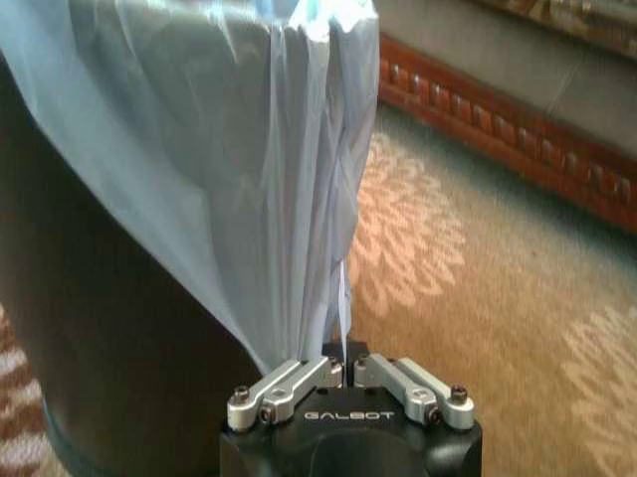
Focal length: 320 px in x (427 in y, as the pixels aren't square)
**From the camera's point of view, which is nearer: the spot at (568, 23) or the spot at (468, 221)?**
the spot at (568, 23)

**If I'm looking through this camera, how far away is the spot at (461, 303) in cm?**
45.7 cm

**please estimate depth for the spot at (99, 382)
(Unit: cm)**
18.6 cm

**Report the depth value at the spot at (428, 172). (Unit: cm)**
68.1 cm

